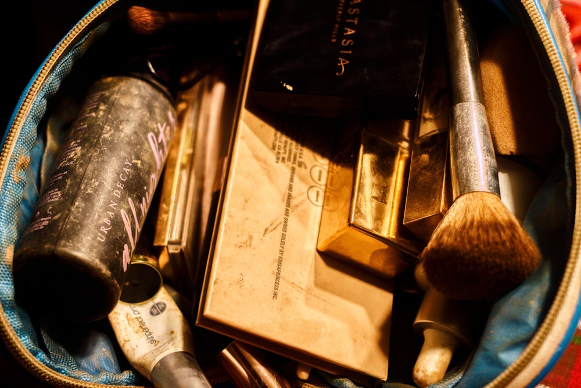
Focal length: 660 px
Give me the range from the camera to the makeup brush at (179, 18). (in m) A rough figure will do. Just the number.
0.35

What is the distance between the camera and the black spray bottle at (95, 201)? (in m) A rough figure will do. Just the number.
0.29

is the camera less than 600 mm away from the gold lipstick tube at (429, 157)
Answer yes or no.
Yes.

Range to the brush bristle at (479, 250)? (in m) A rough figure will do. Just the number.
0.26

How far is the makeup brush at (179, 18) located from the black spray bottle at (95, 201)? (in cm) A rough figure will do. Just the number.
12

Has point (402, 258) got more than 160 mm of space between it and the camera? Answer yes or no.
Yes.

